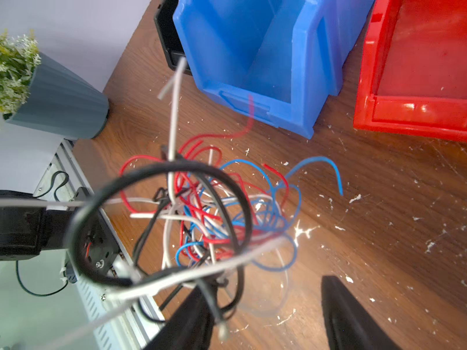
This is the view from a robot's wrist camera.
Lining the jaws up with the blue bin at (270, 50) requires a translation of 0.5 in right and 4.5 in up.
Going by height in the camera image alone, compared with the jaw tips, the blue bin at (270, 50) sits higher.
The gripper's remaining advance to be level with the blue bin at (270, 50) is 10.8 in.
